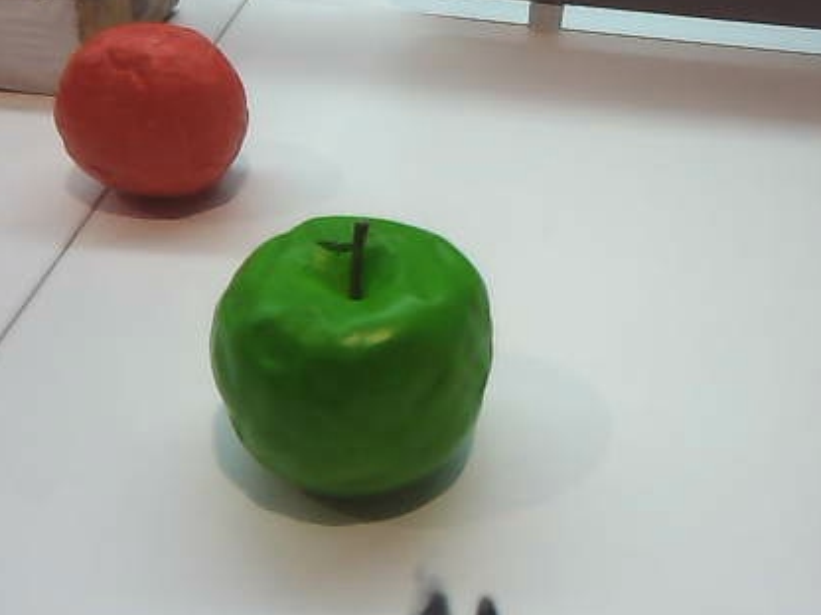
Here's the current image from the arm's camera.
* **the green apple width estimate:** 7.9 cm
